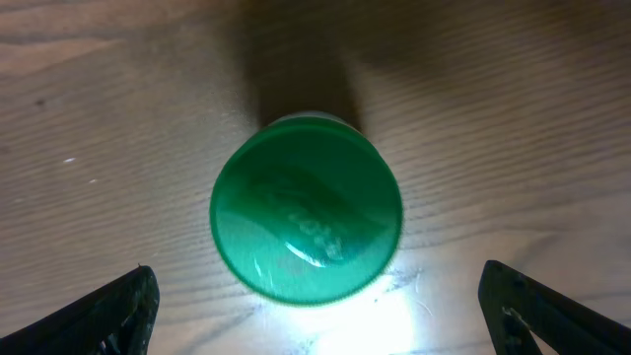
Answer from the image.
From where this photo was taken, how far away is the point at [229, 39] in cm? Reply in plain English.
Along the camera's viewing axis, the point at [229, 39] is 17.3cm out.
Depth-wise, the point at [112, 297] or the point at [464, 235]: which comes first? Reply in plain English.
Depth-wise, of the point at [112, 297] and the point at [464, 235], the nearer is the point at [112, 297].
Depth reading at the point at [542, 19] in cm? Reply in plain English.
The z-distance from the camera to the point at [542, 19] is 16.8cm.
Is the point at [193, 336] farther from the camera than the point at [357, 43], or is it the other way around? Reply in plain English.
Measured from the camera, the farther of the point at [193, 336] and the point at [357, 43] is the point at [193, 336].
Judge whether the point at [508, 246] lies more than 11cm away from the camera. (Y/N)
Y
Say how far the point at [112, 297] is from the point at [193, 336]. In cm, please. Reply in plain English.
The straight-line distance between the point at [112, 297] and the point at [193, 336] is 16.2cm.
